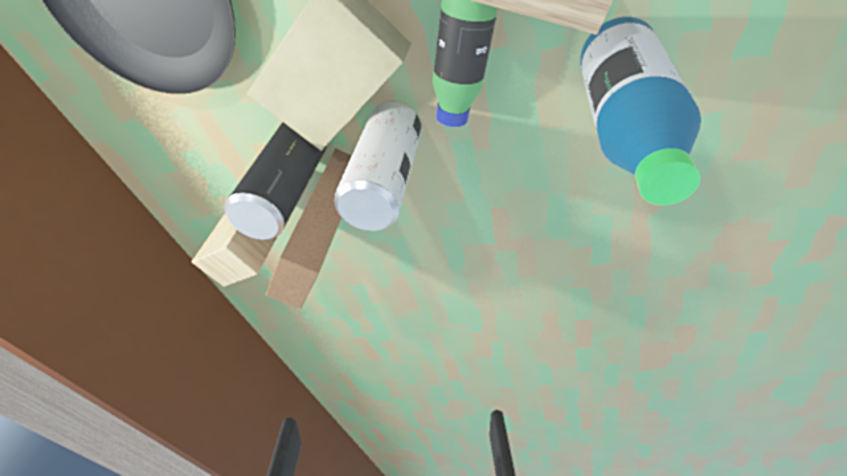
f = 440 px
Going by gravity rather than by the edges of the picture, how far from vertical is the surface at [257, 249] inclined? 0°
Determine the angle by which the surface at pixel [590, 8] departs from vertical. 90°
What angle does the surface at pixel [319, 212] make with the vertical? 0°
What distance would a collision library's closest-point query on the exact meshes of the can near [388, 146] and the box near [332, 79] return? 0.015 meters
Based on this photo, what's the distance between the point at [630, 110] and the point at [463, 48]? 0.139 meters
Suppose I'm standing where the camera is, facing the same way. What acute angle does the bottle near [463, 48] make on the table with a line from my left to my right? 85°
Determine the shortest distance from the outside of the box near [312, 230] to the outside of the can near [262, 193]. 0.008 meters
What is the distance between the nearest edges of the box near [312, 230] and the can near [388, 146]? 0.036 meters
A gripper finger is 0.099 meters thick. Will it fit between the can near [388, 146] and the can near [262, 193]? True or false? false
